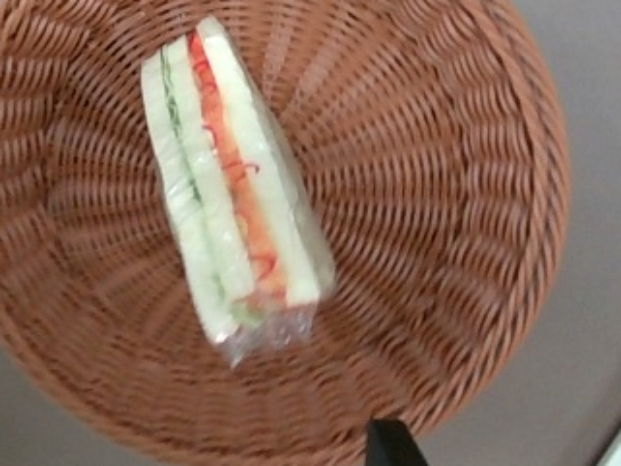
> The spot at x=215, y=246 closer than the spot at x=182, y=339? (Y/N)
Y
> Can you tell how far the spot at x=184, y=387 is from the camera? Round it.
The camera sees the spot at x=184, y=387 at a depth of 0.41 m.
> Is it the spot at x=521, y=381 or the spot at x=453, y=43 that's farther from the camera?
Of the spot at x=521, y=381 and the spot at x=453, y=43, the one farther from the camera is the spot at x=521, y=381.
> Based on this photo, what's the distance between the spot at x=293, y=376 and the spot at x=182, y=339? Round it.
Taking depth into account, the spot at x=293, y=376 and the spot at x=182, y=339 are 0.06 m apart.
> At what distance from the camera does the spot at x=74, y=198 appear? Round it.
From the viewpoint of this photo, the spot at x=74, y=198 is 0.39 m away.
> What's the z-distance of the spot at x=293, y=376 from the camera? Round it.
The spot at x=293, y=376 appears at a camera distance of 0.42 m.
